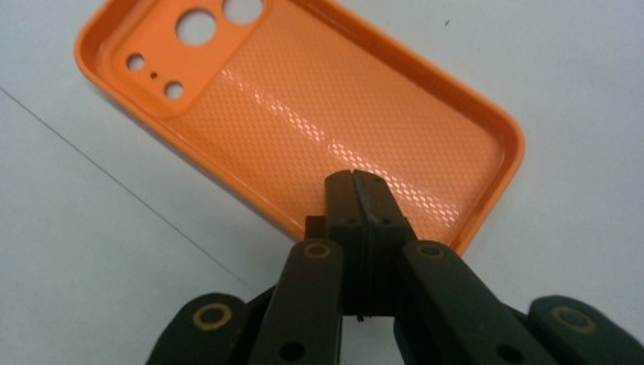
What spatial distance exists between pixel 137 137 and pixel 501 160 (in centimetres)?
13.6

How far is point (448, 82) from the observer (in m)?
0.118

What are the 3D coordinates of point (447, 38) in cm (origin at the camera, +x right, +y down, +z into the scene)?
(4.9, -5.6, 12.7)

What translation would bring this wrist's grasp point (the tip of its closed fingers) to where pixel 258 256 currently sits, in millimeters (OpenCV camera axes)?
(-31, 18, 4)

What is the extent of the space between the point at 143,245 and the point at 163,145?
0.124 ft

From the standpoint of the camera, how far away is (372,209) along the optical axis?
8.1 cm

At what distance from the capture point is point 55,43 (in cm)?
13.5

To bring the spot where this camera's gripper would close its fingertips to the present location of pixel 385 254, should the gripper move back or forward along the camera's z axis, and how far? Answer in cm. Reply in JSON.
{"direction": "back", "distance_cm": 3.7}

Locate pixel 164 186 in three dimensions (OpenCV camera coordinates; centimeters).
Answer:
(-5.8, 0.1, 12.3)

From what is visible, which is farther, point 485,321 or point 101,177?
point 101,177

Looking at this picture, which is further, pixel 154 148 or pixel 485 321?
pixel 154 148

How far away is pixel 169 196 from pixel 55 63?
0.250 feet

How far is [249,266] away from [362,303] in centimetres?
5.2

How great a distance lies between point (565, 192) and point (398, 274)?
3.20 inches

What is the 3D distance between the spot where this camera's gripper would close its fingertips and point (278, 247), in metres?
0.028

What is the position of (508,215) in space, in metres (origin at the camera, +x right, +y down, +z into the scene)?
(0.065, 0.011, 0.114)

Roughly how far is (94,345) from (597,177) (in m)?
0.186

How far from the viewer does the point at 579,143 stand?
118 millimetres

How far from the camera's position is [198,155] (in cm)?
12.1

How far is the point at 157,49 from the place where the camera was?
0.129m

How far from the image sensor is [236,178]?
0.395 feet

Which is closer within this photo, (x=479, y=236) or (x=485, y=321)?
(x=485, y=321)

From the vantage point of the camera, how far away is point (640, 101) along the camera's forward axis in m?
0.119

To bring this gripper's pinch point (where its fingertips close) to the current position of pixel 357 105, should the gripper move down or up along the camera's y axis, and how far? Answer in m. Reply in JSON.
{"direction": "up", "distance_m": 0.037}

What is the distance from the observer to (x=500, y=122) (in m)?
0.115
